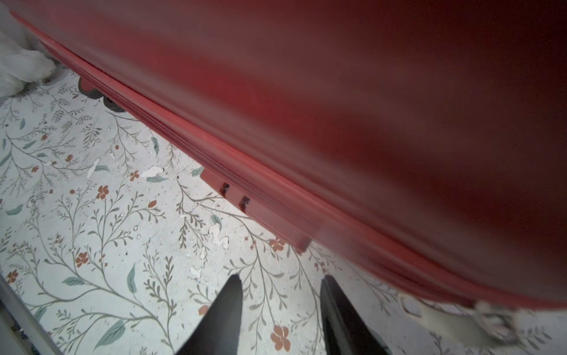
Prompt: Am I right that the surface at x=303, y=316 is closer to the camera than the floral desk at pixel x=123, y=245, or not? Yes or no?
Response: yes

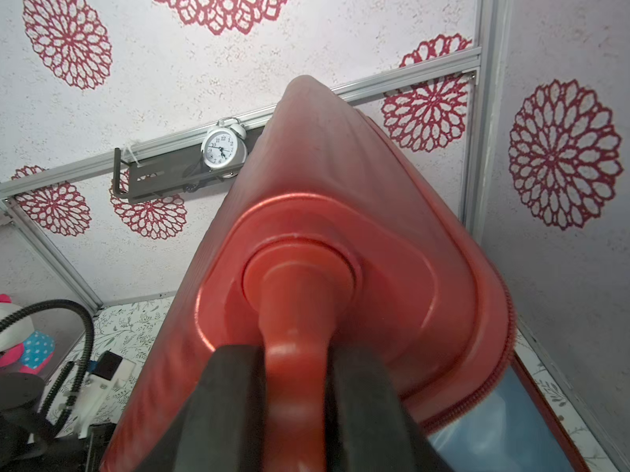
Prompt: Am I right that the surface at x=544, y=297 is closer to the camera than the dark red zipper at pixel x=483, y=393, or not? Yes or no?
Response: no

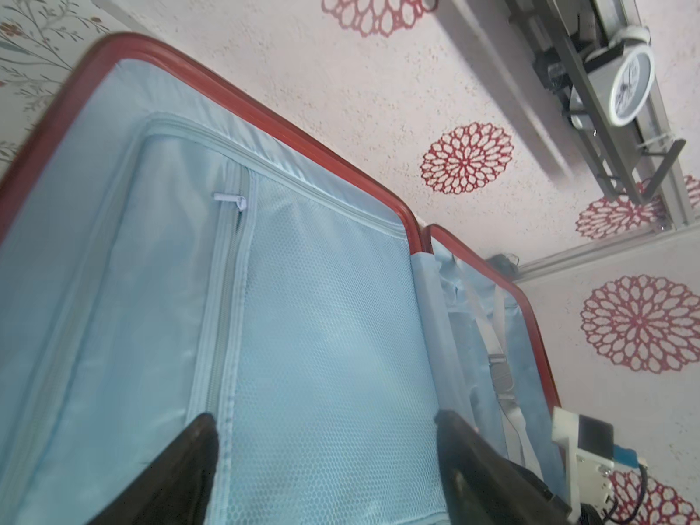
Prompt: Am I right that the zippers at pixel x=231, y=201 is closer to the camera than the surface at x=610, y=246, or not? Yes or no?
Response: yes

